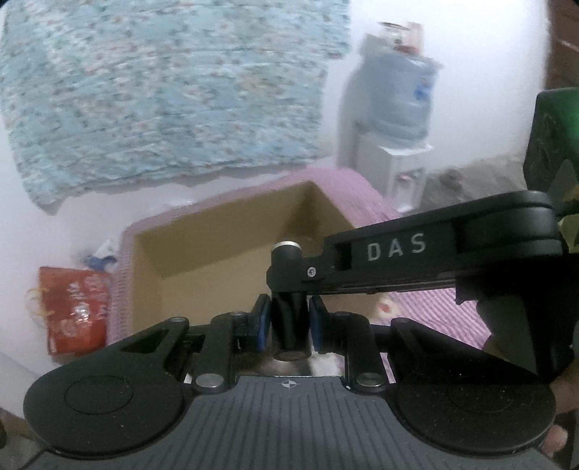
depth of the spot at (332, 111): 105.8 cm
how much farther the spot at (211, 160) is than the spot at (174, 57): 29.4 cm
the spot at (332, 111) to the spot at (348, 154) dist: 23.8 cm
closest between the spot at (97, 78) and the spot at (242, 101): The spot at (97, 78)
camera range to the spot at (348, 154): 122.4 cm
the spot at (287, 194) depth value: 43.4 cm
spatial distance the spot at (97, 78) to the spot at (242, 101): 53.3 cm
